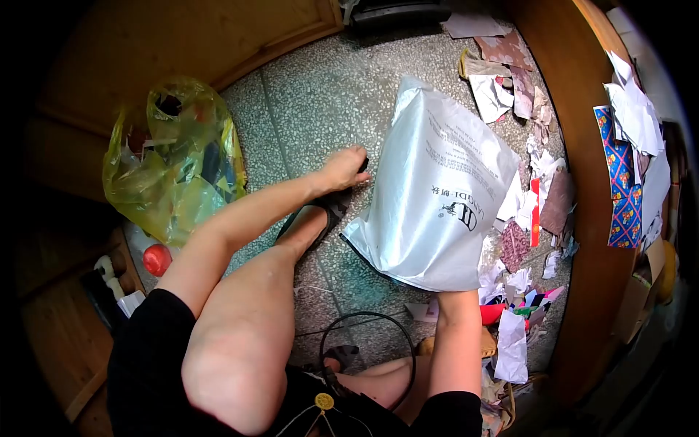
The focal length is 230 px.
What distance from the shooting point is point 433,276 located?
27.3cm

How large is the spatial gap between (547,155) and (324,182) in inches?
25.32

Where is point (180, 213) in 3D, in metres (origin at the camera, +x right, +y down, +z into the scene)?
(-0.451, -0.033, 0.457)

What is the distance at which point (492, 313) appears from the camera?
0.525 m

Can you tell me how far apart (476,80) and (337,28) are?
375mm

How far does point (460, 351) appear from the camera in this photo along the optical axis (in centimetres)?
23.6

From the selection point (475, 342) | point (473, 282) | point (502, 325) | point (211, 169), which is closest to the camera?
point (475, 342)

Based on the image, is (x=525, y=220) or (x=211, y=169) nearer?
(x=211, y=169)

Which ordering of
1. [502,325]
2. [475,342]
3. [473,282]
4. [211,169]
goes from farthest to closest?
[502,325], [211,169], [473,282], [475,342]

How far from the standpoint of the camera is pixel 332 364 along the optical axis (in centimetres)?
56.3

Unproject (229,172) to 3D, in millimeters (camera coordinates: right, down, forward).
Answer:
(-284, -124, 447)

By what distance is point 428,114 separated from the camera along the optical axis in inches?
15.37

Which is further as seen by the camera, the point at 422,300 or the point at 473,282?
the point at 422,300

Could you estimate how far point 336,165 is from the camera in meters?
0.391

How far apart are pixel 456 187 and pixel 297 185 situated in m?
0.268

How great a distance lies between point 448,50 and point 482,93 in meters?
0.148

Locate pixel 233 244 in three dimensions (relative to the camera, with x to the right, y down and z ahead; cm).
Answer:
(-16.8, 2.4, 28.2)

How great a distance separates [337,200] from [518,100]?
22.39 inches

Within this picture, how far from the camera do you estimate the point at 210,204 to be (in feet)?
1.509

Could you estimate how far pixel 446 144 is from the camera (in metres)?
0.404

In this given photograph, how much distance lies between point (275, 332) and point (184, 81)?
553 mm

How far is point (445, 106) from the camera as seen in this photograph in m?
0.435
